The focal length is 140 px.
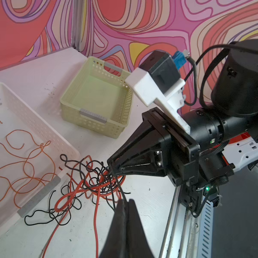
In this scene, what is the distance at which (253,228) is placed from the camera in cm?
48.8

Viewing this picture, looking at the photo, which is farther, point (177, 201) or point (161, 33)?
point (161, 33)

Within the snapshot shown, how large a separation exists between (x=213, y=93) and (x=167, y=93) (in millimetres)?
80

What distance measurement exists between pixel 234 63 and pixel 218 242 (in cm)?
47.5

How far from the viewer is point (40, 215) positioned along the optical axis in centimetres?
30.8

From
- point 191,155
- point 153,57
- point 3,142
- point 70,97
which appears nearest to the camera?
point 153,57

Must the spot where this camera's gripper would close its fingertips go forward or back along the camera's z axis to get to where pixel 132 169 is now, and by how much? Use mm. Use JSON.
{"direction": "forward", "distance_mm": 103}

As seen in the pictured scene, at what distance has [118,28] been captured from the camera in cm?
64.4

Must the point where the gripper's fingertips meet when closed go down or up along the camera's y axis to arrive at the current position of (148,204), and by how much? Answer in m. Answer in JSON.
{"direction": "down", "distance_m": 0.149}

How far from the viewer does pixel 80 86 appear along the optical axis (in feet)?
1.813

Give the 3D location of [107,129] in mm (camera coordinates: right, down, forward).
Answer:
(-71, 3, 462)

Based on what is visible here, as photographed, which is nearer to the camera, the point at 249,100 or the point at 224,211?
the point at 249,100

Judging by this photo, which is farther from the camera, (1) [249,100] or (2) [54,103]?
(2) [54,103]

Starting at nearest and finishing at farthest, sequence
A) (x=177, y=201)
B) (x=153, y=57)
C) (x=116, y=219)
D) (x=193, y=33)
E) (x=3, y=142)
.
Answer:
(x=116, y=219) < (x=153, y=57) < (x=3, y=142) < (x=177, y=201) < (x=193, y=33)

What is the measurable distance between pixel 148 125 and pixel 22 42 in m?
0.639

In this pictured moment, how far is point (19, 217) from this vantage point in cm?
23.3

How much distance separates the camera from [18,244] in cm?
27.3

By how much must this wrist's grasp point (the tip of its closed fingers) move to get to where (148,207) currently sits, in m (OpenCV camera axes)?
(0.059, 0.154, 0.311)

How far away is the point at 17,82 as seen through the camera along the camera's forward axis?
1.598 feet

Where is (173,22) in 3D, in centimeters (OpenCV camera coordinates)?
(16.6, -37.6, 54.3)

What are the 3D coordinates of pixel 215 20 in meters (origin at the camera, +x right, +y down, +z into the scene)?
(0.292, -0.342, 0.489)

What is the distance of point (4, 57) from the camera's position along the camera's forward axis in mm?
513

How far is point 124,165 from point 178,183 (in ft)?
0.240

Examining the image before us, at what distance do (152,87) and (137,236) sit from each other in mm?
113

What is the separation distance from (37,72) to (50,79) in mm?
52

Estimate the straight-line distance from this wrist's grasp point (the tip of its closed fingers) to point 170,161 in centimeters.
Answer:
11.3

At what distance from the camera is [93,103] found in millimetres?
551
